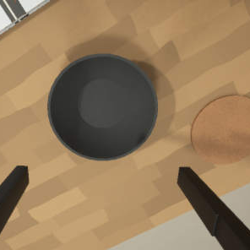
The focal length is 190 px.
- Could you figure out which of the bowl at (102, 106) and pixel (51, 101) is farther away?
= bowl at (102, 106)
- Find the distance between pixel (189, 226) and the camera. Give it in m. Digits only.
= 1.511
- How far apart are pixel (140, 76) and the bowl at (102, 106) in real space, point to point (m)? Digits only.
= 0.063
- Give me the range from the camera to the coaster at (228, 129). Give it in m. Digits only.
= 0.264
